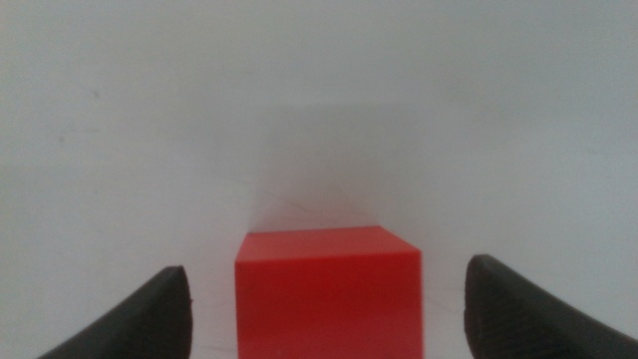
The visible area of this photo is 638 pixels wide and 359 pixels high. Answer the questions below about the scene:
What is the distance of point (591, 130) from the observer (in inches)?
6.83

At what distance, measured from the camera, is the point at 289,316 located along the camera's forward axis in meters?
0.12

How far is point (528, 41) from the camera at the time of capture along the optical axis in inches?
6.72

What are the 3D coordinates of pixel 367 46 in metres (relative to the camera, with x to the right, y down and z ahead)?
(0.016, -0.050, 0.168)

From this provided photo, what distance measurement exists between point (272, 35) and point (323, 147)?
4.5 cm

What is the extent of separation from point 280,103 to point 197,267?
68mm

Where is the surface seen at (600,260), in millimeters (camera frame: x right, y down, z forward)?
(107, 31, 176)

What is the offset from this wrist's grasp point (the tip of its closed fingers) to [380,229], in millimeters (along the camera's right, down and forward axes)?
(17, -11, 50)

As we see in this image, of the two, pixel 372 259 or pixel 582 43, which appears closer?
pixel 372 259

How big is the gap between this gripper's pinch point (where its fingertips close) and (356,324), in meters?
0.01

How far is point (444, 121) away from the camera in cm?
17.0

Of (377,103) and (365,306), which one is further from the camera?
(377,103)

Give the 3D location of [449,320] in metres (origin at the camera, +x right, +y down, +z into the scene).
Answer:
(0.048, 0.053, 0.174)

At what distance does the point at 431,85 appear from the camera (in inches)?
6.68

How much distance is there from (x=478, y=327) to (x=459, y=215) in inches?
2.66

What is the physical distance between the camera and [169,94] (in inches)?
6.47

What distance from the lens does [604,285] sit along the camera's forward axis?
177 millimetres

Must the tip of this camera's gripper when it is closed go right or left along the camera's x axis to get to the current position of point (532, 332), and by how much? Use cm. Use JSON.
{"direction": "right", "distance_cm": 3.5}

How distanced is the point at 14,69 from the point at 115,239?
7.0cm

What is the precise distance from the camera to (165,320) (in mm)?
100

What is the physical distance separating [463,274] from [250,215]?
0.275 feet

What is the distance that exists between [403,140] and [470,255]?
2.02 inches

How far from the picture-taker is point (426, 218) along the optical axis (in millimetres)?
171

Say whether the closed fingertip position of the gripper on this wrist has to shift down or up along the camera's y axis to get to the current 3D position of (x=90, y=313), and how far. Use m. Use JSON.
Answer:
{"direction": "down", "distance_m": 0.019}

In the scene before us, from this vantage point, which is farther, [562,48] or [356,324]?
[562,48]
